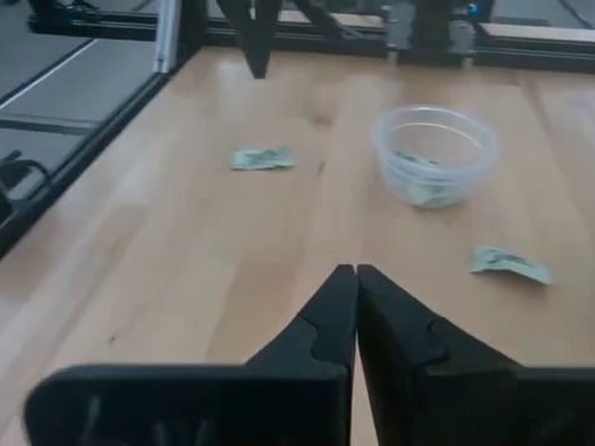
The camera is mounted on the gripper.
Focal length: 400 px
Q1. What distance is point column 393, row 42 from the camera at in inches? Roughly is fine. Format: JSON
A1. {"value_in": 23}

Q2. What distance is point column 543, row 191 from the camera at in inches? Roughly is fine. Format: JSON
A2. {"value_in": 14}

Q3. What distance is point column 342, row 312 from the camera at in inches? Roughly is fine. Format: JSON
A3. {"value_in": 3}

Q4. What distance is point column 511, row 83 from the camera at in inches? Roughly is fine. Format: JSON
A4. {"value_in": 21}

Q5. What distance is point column 392, row 161 from the camera at in inches? Roughly is fine. Format: JSON
A5. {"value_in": 13}

Q6. What distance is point column 25, row 124 from the camera at in inches? Roughly is fine. Format: JSON
A6. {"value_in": 83}

Q7. How far is it from point column 393, row 42 over to point column 25, row 124 in inches? Roughly is fine. Format: JSON
A7. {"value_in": 86}

